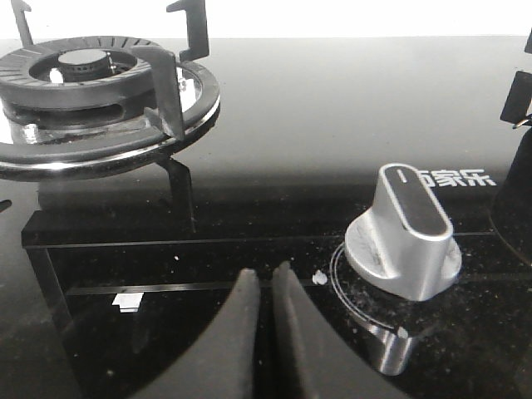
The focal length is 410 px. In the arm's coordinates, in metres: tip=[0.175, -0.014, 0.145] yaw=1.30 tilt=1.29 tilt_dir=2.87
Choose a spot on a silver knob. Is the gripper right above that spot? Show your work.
Silver knob: pixel (405, 235)
Spot straight below the gripper: (261, 370)
Gap right in the picture ≈ 0.047 m
Gap up in the picture ≈ 0.025 m
Picture right, in the arm's axes = (cos(yaw), sin(yaw)) = (cos(1.30), sin(1.30)) = (0.267, 0.964)
Picture up, in the arm's axes = (-sin(yaw), cos(yaw)) = (-0.964, 0.267)
Move = gap right · picture right + gap up · picture up = 0.047 · (0.267, 0.964) + 0.025 · (-0.964, 0.267) = (-0.012, 0.052) m
Goal = tip + move = (0.175, -0.014) + (-0.012, 0.052) = (0.163, 0.038) m
Distance to move = √((-0.012)² + 0.052²) = 0.053 m
Lined up (within 0.02 m)? 0.053 ≥ 0.02, so no
